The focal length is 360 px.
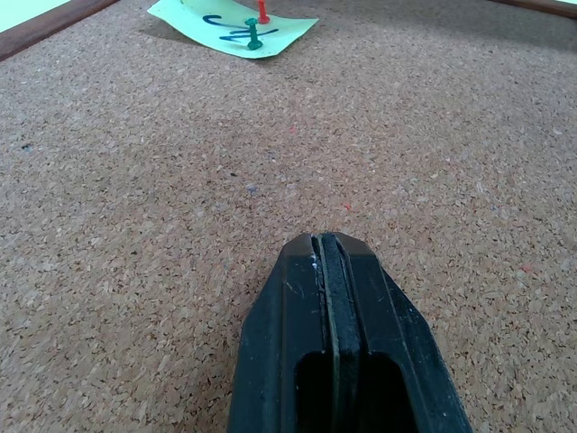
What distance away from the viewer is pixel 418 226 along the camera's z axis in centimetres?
11.6

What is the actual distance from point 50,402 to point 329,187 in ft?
0.32

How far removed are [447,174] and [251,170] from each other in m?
0.07

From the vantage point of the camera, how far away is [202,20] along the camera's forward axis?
0.20 meters

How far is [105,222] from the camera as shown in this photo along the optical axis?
0.11 m

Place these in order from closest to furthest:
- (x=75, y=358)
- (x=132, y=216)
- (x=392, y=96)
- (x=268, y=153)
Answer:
(x=75, y=358)
(x=132, y=216)
(x=268, y=153)
(x=392, y=96)

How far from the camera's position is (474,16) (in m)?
0.22

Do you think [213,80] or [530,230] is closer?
[530,230]

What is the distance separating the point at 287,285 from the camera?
0.246ft

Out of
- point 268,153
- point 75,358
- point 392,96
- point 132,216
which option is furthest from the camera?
point 392,96

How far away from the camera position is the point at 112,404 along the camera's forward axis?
80mm

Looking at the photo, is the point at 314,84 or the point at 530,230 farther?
the point at 314,84

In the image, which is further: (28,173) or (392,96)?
(392,96)

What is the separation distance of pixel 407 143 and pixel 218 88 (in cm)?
8.5

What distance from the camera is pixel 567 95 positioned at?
0.17 metres

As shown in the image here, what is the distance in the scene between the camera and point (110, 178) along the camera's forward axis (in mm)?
122

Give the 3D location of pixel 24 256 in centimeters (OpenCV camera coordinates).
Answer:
(-7.6, 1.1, 10.2)

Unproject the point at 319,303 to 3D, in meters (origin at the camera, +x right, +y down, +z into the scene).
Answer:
(0.006, 0.016, 0.069)

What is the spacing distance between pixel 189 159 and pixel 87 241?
44mm

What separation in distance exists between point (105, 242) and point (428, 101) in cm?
14.4

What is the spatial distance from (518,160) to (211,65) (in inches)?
5.55

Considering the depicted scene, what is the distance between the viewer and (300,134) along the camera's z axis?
14.1cm

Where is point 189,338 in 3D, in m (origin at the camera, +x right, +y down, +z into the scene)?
(-0.025, 0.030, 0.090)
